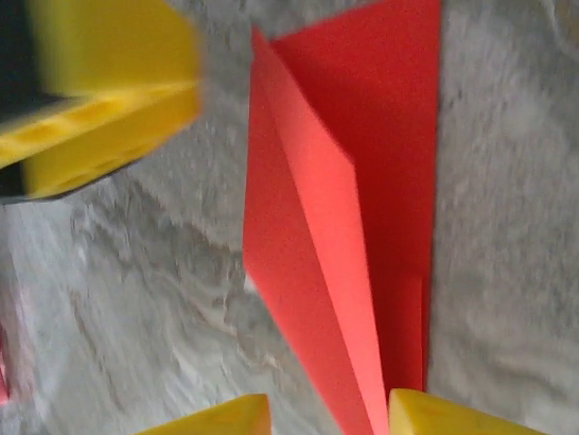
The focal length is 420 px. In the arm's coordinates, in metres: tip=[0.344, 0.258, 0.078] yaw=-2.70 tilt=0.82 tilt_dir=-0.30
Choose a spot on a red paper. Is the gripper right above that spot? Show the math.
Red paper: pixel (341, 179)
Spot straight below the gripper: (441, 366)
Gap right in the picture ≈ -0.027 m
Gap up in the picture ≈ 0.066 m
Picture right, in the arm's axes = (cos(yaw), sin(yaw)) = (cos(-2.70), sin(-2.70)) = (-0.904, -0.427)
Picture up, in the arm's axes = (-sin(yaw), cos(yaw)) = (0.427, -0.904)
Move = gap right * picture right + gap up * picture up = -0.027 * (-0.904, -0.427) + 0.066 * (0.427, -0.904) = (0.053, -0.048) m
Target = tip + move = (0.344, 0.258) + (0.053, -0.048) = (0.397, 0.210) m
Distance to move = sqrt(0.053^2 + (-0.048)^2) = 0.072 m
Lined up (within 0.02 m)? 0.072 >= 0.02, so no
